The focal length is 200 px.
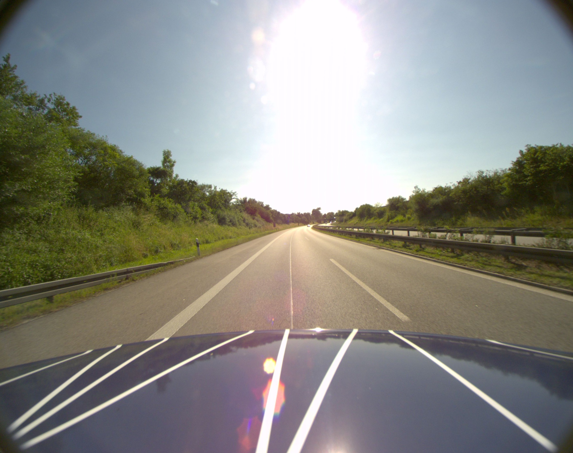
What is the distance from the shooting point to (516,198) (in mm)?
23022

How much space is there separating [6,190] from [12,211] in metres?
0.89

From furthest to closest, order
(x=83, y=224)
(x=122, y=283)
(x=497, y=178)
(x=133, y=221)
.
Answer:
1. (x=497, y=178)
2. (x=133, y=221)
3. (x=83, y=224)
4. (x=122, y=283)

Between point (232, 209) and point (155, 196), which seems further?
point (232, 209)

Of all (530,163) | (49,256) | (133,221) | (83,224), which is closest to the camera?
(49,256)

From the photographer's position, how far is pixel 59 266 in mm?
7514

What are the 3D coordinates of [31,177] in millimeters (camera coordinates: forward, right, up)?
(8259, -10529, 2090)

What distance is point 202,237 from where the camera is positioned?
21142 millimetres

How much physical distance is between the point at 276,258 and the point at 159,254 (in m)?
8.22

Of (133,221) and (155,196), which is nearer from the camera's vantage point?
(133,221)

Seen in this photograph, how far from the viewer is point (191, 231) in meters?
20.4

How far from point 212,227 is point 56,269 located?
19.2 meters

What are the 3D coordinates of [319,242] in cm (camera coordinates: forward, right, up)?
(1900, 304, -132)

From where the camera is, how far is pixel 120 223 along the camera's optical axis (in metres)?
14.3

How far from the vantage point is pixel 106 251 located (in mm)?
10122

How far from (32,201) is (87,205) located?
3568 mm

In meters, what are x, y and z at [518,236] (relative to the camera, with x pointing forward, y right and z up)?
(6.49, 7.46, -0.26)

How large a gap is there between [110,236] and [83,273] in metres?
4.89

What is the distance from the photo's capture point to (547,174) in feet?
64.7

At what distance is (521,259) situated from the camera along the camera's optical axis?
530 cm

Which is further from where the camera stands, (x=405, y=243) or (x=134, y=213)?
(x=134, y=213)

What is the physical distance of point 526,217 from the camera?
66.7 ft

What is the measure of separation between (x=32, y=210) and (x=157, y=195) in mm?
15443
